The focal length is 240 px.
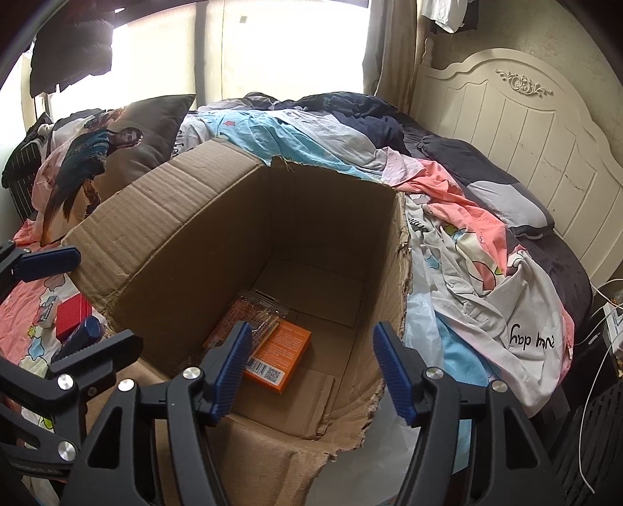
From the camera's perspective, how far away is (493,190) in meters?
0.595

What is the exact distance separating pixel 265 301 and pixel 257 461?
208mm

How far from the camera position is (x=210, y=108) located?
0.728m

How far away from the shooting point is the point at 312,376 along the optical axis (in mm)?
243

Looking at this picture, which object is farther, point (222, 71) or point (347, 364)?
point (222, 71)

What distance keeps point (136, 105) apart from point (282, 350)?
0.621m

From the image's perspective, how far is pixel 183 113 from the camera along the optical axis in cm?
43.3

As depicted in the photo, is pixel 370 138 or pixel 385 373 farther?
pixel 370 138

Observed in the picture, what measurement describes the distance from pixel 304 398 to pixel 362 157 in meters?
0.592

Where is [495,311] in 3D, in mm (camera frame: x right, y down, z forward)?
(295, 73, 299)

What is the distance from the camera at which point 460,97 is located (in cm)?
84.1

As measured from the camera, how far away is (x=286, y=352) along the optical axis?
238 millimetres

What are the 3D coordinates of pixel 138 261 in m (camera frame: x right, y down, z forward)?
(-0.126, -0.004, 0.140)

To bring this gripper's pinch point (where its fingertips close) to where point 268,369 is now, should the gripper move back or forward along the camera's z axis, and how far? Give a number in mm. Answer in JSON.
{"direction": "forward", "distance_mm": 95}

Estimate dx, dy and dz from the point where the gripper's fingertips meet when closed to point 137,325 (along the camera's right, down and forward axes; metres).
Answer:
(-0.134, 0.008, 0.013)

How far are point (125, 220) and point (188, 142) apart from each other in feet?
1.631

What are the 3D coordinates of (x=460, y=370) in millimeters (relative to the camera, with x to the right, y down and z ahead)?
(198, 139, 254)

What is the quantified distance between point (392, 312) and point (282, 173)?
200 mm

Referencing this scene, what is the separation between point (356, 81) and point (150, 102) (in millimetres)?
1184

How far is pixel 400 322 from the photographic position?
0.127 m

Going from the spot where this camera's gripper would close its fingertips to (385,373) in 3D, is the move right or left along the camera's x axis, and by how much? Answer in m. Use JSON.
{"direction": "right", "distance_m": 0.031}

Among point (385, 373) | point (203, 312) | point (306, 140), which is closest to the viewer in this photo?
point (385, 373)

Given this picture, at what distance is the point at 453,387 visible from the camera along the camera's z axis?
0.063m

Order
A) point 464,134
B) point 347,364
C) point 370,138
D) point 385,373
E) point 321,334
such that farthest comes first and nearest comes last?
point 464,134
point 370,138
point 321,334
point 347,364
point 385,373

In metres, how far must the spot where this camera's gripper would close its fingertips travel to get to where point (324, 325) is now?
0.164

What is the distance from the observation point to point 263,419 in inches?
8.15
